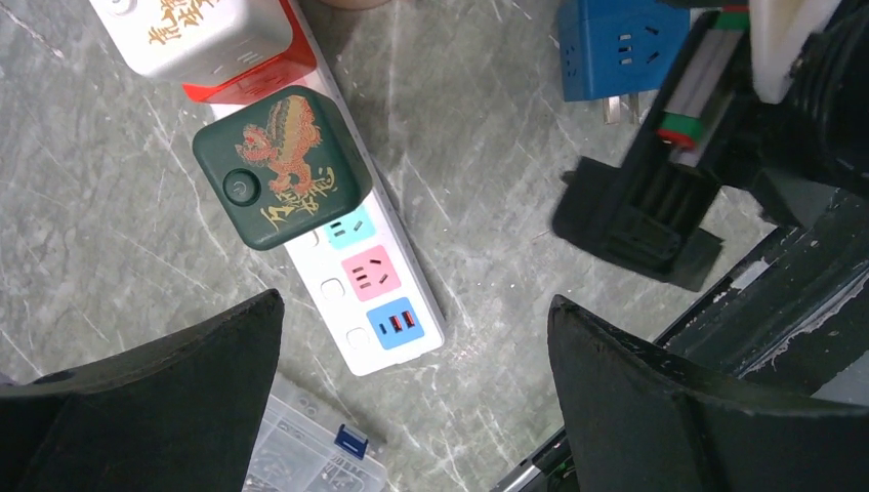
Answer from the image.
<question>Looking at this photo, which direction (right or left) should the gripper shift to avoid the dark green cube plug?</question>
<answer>Right.</answer>
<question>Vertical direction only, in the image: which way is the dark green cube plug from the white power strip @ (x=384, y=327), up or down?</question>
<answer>Up.</answer>
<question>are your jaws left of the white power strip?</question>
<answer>No.</answer>
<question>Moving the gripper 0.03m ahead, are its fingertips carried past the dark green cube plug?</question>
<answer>No.</answer>
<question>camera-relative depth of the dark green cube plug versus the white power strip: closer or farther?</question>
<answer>Closer.</answer>
